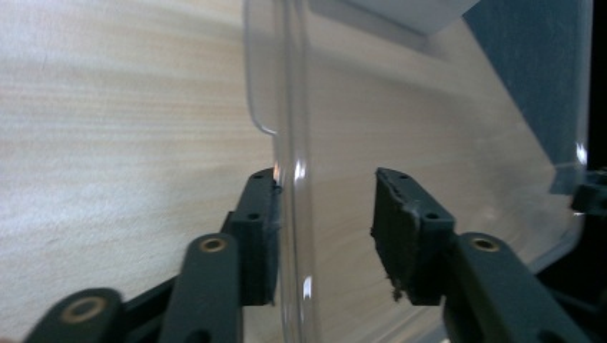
1. Please compute the straight-line distance between the spot at pixel (455, 329) and the spot at pixel (262, 122). [cm] No need to be exact. Say it as you would aloud.
Eleven centimetres.
2. Can you tell how far the spot at pixel (152, 149) is from the camera in cm? No need to be exact. Say it as you would aloud.
Eleven centimetres.
3. How far away does the spot at pixel (262, 122) sit from the point where this was shot in cm? No need to be exact. Say it as you would aloud.
Fourteen centimetres.
